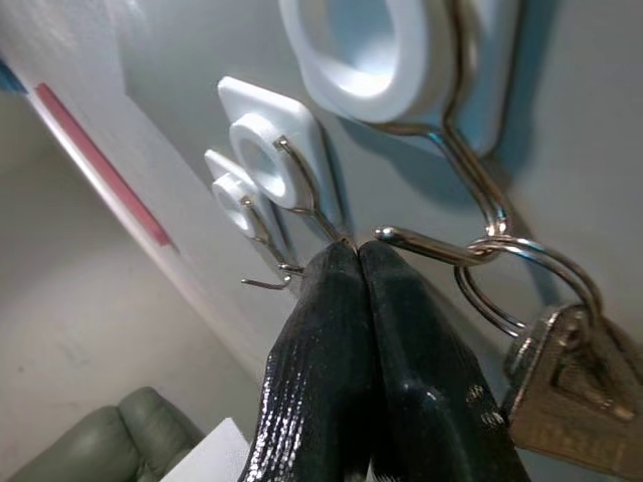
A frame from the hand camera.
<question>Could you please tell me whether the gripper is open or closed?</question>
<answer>Closed, or nearly so</answer>
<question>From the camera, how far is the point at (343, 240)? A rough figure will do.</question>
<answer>13cm.</answer>
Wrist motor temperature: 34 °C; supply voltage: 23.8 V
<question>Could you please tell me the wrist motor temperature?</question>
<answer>34 °C</answer>
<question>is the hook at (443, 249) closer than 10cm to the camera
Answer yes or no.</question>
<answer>Yes.</answer>
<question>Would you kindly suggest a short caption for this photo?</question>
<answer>Black gripper near white wall hooks</answer>
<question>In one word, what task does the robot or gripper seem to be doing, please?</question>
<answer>Hanging</answer>
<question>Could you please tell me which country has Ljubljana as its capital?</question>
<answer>Slovenia</answer>
